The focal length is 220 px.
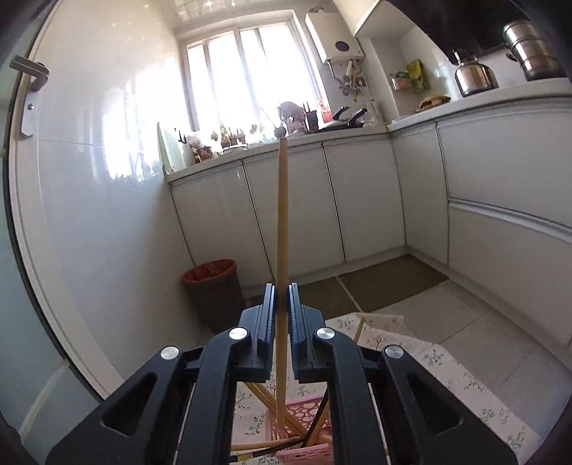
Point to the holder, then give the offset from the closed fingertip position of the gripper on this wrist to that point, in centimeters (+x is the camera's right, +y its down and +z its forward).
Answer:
(304, 411), offset (2.6, 17.9, 7.8)

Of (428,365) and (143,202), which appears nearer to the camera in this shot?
(428,365)

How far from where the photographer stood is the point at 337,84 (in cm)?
139.7

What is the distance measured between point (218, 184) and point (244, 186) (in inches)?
5.06

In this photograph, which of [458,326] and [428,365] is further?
[458,326]

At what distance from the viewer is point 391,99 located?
1183 mm

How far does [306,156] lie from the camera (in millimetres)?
1019

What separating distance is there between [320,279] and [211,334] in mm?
652

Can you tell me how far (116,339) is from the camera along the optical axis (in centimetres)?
42.3

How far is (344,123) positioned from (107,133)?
116.5cm

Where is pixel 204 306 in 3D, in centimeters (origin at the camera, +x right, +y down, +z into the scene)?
(-33.9, 30.2, 88.6)

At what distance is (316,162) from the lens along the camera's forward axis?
3.372 feet

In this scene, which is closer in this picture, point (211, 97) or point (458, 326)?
point (458, 326)

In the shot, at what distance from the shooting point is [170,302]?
78.8 centimetres

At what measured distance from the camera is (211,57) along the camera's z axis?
139.6 centimetres

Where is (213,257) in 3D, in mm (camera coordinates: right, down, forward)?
(-360, 109, 1117)

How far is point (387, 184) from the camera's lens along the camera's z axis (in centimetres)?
107.1

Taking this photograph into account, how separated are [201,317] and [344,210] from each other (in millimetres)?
917
